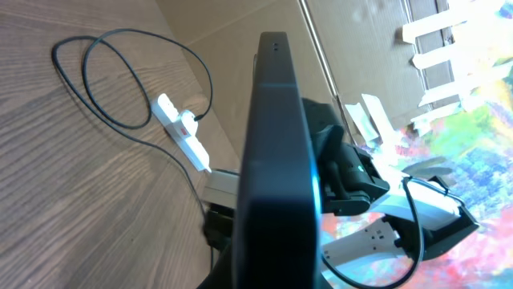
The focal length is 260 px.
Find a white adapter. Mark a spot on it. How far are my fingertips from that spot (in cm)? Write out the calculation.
Where the fingertips would meet: at (254, 237), depth ≈ 9.5 cm
White adapter: at (179, 123), depth ≈ 56.7 cm
Ahead = object depth - fingertip depth = 56.7 - 9.5 = 47.2 cm
Right of the fingertips ≈ -16.9 cm
Down from the fingertips ≈ -8.1 cm
Total distance = √(ahead² + right² + down²) = √(47.2² + (-16.9)² + (-8.1)²) = 50.8 cm
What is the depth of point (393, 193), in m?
0.341
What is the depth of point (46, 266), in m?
0.254
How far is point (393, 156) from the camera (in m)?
1.029
